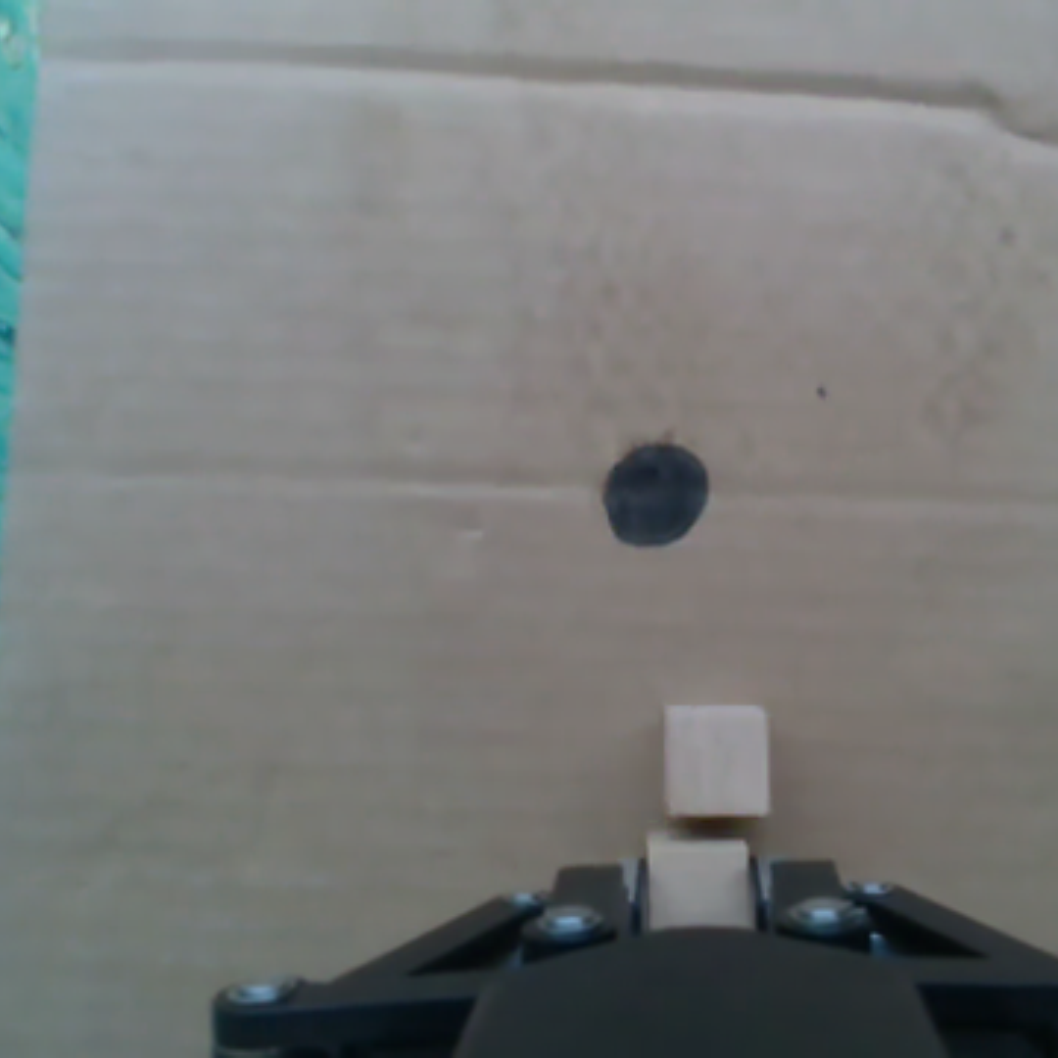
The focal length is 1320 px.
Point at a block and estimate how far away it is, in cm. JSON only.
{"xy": [715, 733], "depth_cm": 25.9}
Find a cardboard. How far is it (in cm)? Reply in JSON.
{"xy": [924, 251], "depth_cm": 28.3}
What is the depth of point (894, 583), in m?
0.28
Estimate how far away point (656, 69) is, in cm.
28.2
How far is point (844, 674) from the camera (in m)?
0.28
